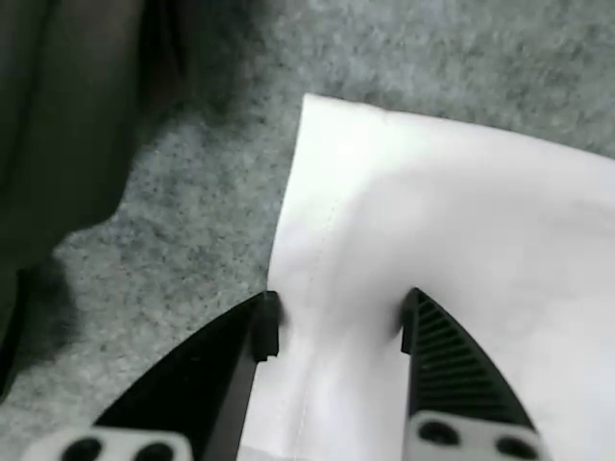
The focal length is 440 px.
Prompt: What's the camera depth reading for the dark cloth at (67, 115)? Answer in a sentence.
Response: The range from the camera to the dark cloth at (67, 115) is 5.8 cm.

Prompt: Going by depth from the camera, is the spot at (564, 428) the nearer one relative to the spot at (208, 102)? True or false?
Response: false

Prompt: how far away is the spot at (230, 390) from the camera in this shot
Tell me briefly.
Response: The depth of the spot at (230, 390) is 9.0 cm.

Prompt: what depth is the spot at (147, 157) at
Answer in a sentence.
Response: The range from the camera to the spot at (147, 157) is 10.9 cm.

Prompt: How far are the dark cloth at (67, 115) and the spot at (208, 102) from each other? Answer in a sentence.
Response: Measured point to point, the dark cloth at (67, 115) and the spot at (208, 102) are 5.1 cm apart.

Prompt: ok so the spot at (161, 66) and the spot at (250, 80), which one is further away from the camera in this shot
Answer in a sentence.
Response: Out of the spot at (161, 66) and the spot at (250, 80), the one further from the camera is the spot at (250, 80).

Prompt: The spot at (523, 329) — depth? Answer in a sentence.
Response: The range from the camera to the spot at (523, 329) is 12.4 cm.

